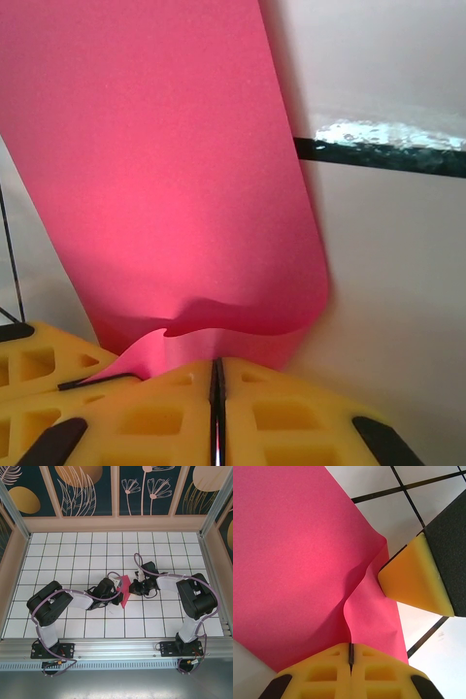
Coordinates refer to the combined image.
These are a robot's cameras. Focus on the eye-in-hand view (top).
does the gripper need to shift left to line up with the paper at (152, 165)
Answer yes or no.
yes
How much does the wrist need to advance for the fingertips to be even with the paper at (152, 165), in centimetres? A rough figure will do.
3 cm
